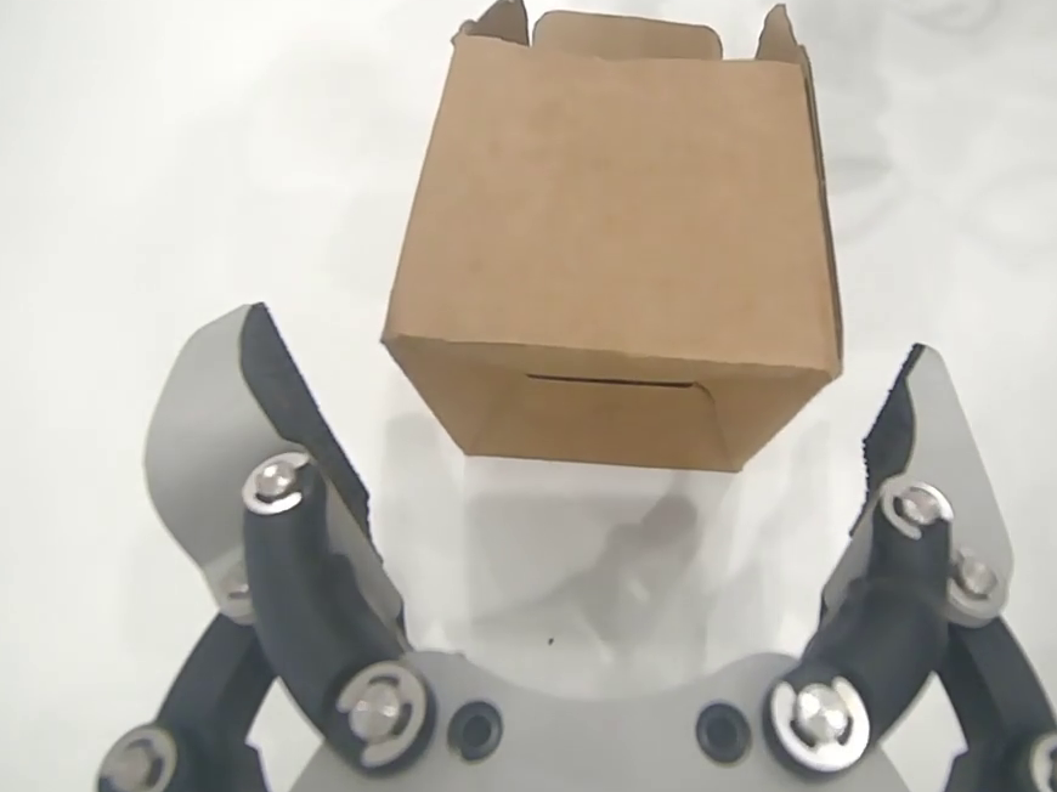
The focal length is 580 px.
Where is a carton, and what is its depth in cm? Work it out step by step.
Position in the image: (617, 219)
Edges: (409, 219), (832, 245)
Span in the image = √((832 - 409)² + (245 - 219)²) = 424 px
Physical span ≈ 7.2 cm
Distance = focal length × physical span / span in the image = 580 × 7.2 / 424 = 9.8 cm
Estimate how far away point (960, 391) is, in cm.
18.4
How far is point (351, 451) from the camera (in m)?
0.167
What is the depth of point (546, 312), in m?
0.093
